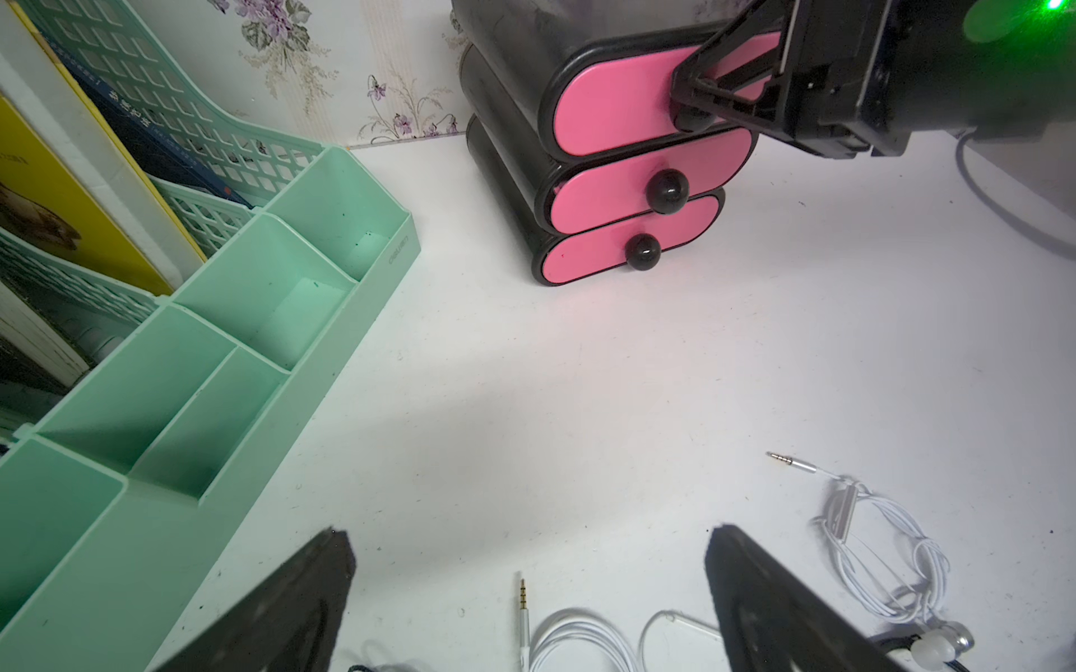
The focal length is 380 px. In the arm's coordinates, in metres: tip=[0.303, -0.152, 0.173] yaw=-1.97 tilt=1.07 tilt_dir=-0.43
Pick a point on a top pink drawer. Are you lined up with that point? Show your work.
Top pink drawer: at (612, 110)
Spot straight below the gripper: (519, 583)
Offset right in the picture ≈ 0.050 m
Offset up in the picture ≈ 0.219 m
Picture right, in the arm's axes = (cos(yaw), sin(yaw)) = (cos(-1.97), sin(-1.97)) = (-0.389, -0.921)
Picture up, in the arm's axes = (-sin(yaw), cos(yaw)) = (0.921, -0.389)
Move = offset right * picture right + offset up * picture up = 0.050 * (-0.389, -0.921) + 0.219 * (0.921, -0.389) = (0.182, -0.131) m
Target = tip + move = (0.303, -0.152) + (0.182, -0.131) = (0.485, -0.283) m
Distance to move = sqrt(0.182^2 + (-0.131)^2) = 0.224 m
Lined up (within 0.02 m)? 0.224 >= 0.02, so no
